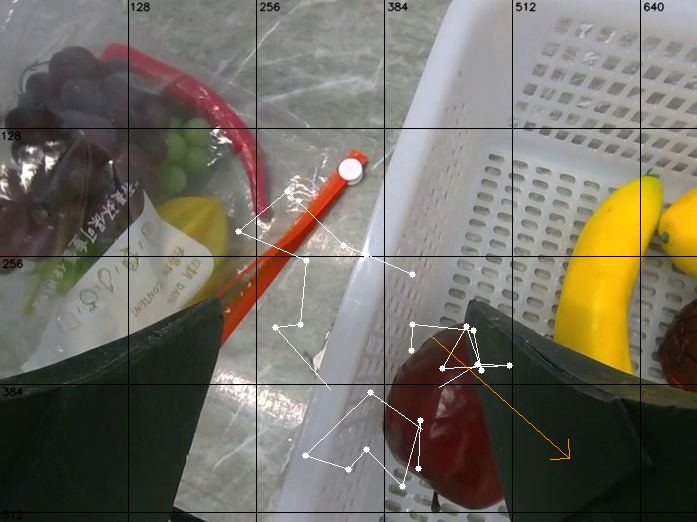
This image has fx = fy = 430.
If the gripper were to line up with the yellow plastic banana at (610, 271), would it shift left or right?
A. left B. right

B.

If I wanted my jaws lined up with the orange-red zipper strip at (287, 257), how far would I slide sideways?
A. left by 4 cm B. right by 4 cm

A.

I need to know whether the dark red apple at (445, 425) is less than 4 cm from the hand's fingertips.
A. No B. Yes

A.

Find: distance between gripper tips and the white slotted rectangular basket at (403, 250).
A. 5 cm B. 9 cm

A.

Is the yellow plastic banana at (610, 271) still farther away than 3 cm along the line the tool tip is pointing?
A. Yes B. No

A.

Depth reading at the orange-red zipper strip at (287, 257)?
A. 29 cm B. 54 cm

A.

